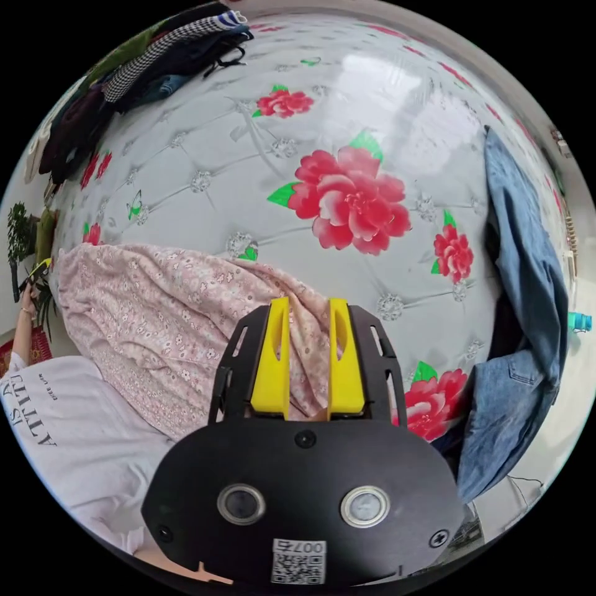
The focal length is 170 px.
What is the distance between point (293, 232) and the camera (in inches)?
8.43

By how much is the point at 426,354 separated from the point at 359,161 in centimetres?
31.4

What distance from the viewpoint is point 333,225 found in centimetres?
21.0

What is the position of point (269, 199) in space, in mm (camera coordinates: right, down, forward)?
(-38, -138, 208)

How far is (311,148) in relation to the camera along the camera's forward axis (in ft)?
0.625

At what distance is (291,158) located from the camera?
0.641 ft

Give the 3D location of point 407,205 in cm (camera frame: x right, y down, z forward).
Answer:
(15.6, -14.0, 19.7)

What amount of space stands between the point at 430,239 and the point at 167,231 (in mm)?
408

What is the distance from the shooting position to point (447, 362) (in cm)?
23.4

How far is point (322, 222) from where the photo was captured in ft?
0.689

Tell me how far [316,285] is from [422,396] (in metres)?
0.288

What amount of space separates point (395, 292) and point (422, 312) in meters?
0.060

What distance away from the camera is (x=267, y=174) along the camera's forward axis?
20.1 cm

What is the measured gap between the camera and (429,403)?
0.251m
